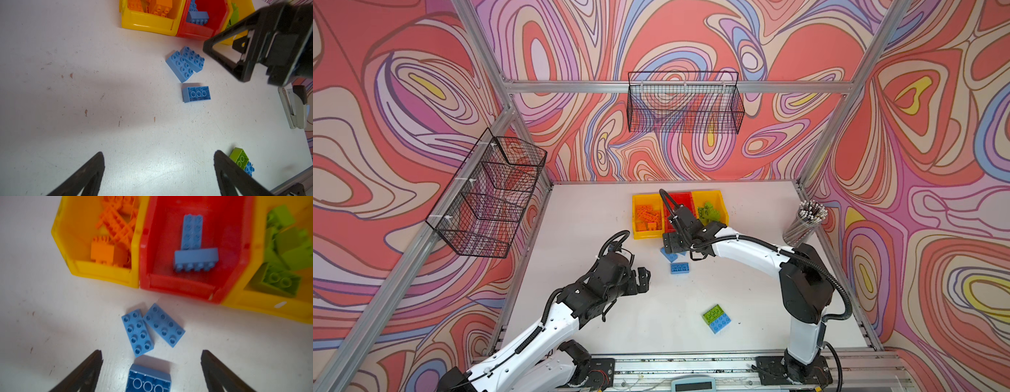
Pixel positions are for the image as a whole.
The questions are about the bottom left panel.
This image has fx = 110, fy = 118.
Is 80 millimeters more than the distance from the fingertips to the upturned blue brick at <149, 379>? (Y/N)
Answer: N.
